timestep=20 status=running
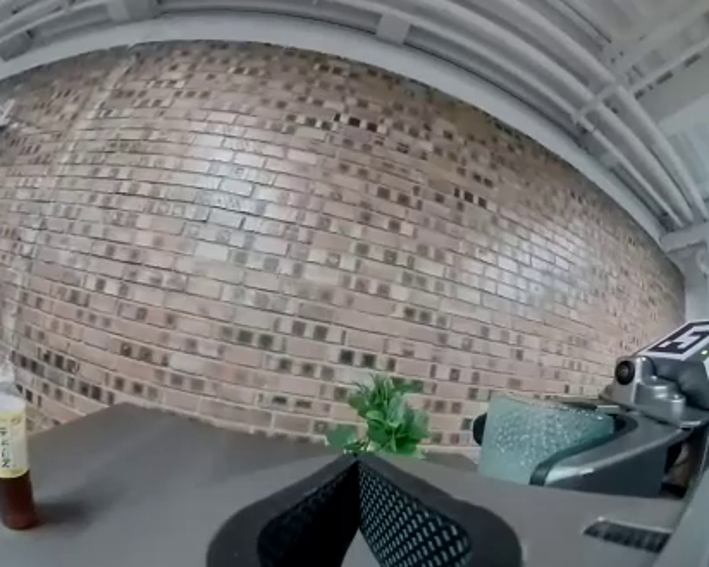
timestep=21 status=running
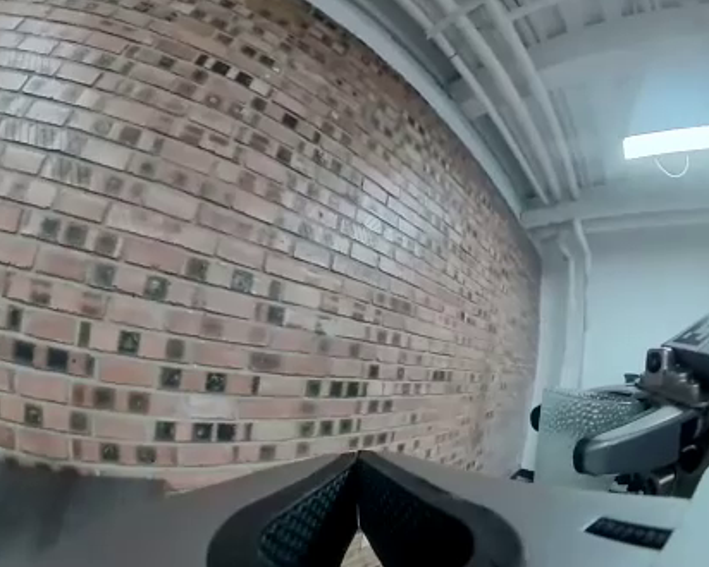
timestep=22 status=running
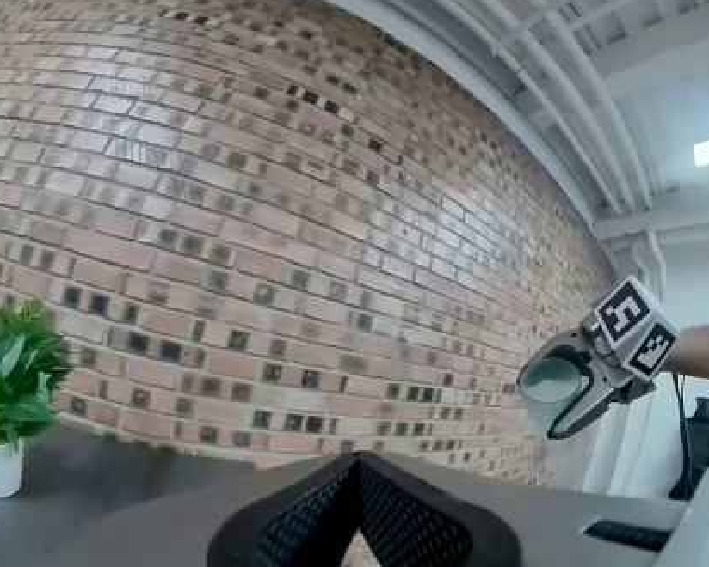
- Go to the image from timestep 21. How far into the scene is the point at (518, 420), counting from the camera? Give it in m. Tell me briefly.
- Roughly 1.865 meters from the viewpoint.
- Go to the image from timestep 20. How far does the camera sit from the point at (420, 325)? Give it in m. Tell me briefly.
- The depth is 0.870 meters.
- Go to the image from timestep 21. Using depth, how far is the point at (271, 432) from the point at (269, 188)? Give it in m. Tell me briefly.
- About 0.627 meters.
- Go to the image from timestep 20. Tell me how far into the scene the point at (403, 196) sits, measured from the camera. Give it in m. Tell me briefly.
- About 0.958 meters.
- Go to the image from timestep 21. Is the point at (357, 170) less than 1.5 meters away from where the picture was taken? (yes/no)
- Yes.
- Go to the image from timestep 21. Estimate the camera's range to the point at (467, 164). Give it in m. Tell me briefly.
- The camera is 1.415 meters from the point at (467, 164).
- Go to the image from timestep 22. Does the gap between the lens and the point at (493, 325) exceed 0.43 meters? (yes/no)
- Yes.
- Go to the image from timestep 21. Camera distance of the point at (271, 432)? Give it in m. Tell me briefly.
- About 0.579 meters.
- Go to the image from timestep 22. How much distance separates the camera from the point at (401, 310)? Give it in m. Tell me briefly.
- Maybe 0.765 meters.
